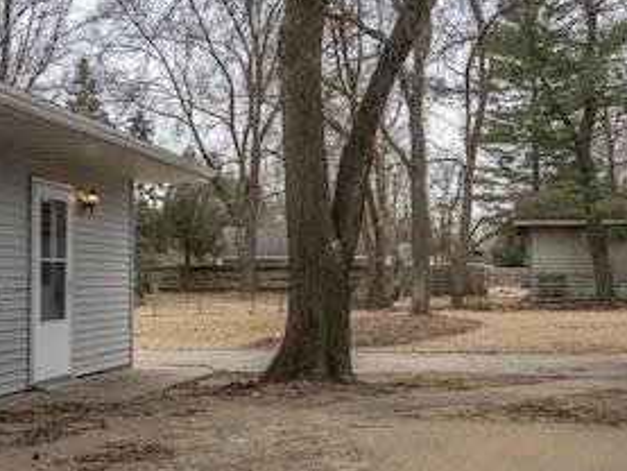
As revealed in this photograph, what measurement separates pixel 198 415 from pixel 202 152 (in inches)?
971

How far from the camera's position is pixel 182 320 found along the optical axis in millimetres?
21185

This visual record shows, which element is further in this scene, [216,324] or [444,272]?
[444,272]

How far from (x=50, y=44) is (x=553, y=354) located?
16616 mm

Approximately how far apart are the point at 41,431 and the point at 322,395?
282 cm

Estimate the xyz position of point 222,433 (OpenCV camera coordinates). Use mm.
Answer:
(-694, 1521, 6414)

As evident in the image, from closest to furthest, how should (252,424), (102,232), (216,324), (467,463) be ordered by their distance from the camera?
(467,463), (252,424), (102,232), (216,324)

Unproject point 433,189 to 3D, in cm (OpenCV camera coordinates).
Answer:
(581, -223, 4062)

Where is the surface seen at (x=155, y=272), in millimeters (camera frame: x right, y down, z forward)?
(-6409, 1525, 33978)

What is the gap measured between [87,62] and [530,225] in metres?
14.4

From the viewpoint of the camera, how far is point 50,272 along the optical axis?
29.7 ft

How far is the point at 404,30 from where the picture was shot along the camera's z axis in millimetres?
9110

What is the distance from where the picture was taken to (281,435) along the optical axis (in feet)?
20.6

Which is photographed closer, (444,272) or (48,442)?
(48,442)

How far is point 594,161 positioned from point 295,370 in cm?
1602

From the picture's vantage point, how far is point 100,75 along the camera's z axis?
2600cm

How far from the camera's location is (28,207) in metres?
8.53

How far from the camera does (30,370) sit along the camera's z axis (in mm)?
8575

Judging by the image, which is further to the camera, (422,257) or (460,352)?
(422,257)

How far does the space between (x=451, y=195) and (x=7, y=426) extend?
3435 cm

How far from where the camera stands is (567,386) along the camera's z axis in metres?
9.02

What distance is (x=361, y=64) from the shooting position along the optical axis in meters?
24.5

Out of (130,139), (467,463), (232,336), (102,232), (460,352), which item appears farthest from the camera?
(232,336)
